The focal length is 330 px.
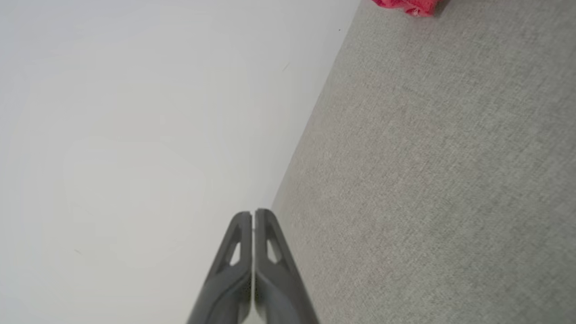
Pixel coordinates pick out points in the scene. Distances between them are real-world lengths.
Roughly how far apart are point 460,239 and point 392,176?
0.06 metres

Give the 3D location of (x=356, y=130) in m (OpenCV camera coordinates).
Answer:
(0.057, -0.027, 0.291)

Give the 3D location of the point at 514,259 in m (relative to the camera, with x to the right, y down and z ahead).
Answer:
(0.095, 0.041, 0.149)

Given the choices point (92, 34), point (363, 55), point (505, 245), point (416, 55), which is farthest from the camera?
point (92, 34)

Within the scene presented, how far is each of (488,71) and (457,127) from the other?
1.24 inches

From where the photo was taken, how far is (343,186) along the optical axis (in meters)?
0.28

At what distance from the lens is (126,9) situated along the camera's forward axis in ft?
1.31

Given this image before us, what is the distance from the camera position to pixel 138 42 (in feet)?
1.38

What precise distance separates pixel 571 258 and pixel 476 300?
1.72 inches

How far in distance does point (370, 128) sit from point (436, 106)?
6.6 centimetres

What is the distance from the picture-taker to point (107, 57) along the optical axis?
420 mm

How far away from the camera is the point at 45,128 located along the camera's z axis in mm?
441

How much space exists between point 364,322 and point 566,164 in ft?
0.47

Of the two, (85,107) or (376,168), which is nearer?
(376,168)

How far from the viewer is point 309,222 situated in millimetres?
326

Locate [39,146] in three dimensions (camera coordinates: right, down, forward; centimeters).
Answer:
(-36.7, -2.3, 44.9)

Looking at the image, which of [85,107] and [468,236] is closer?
[468,236]

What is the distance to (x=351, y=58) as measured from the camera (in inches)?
13.40

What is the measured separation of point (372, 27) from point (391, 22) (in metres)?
0.04

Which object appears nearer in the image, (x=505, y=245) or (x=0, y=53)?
(x=505, y=245)

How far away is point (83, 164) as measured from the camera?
47.7cm

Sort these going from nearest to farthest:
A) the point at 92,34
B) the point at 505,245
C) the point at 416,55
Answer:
1. the point at 505,245
2. the point at 416,55
3. the point at 92,34

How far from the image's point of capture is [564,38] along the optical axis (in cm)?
15.1
